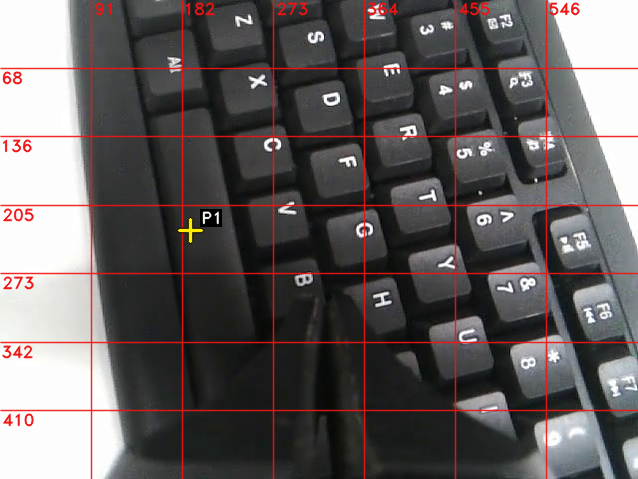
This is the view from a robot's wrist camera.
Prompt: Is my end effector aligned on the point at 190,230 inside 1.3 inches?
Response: no

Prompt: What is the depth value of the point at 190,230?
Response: about 5 inches

